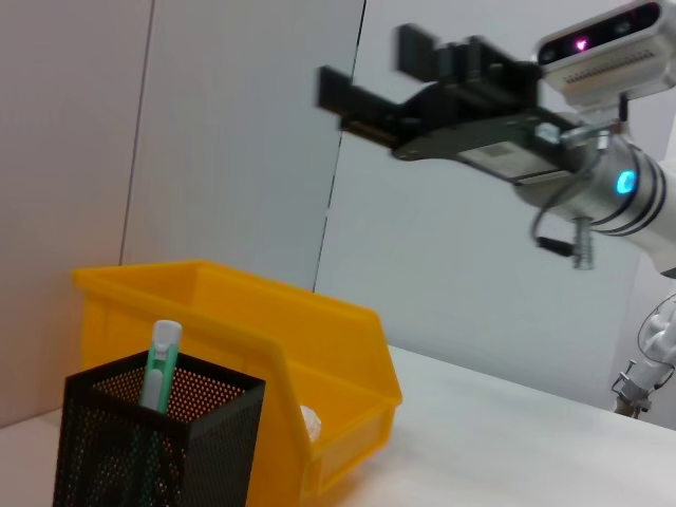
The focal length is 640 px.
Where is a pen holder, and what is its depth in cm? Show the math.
Location: (158, 444)
Edges: (61, 428), (257, 434)
Span in pixels = √((257 - 61)² + (434 - 428)²) = 196 px
Physical span ≈ 9.5 cm
Depth = focal length × physical span / span in pixels = 640 × 9.5 / 196 = 31.0 cm
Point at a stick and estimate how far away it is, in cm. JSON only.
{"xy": [161, 364], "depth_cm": 35.0}
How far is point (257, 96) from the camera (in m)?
0.67
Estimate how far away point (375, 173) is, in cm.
86.6
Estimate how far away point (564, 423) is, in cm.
68.5
